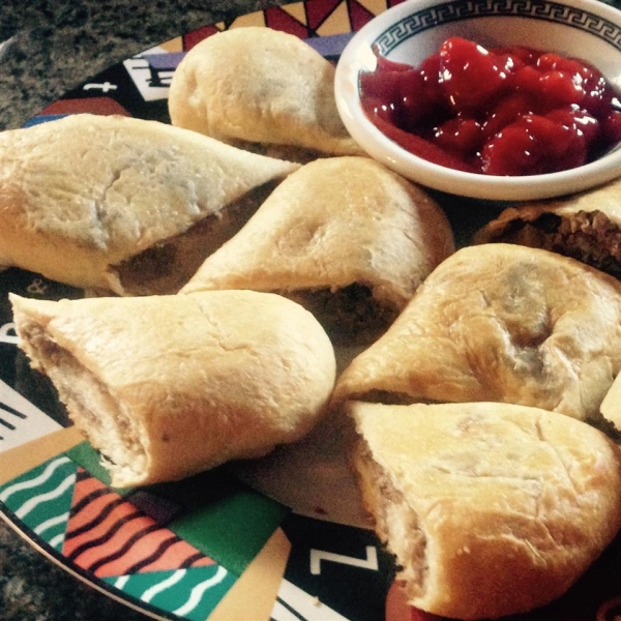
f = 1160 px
Q: Measure the width of the golden brown pastry seen at column 181, row 375 from the image. In centimeters, please.
A: ~4.5 cm.
Q: Camera distance of the golden brown pastry seen at column 181, row 375? In centimeters, please.
A: ~28.2 cm.
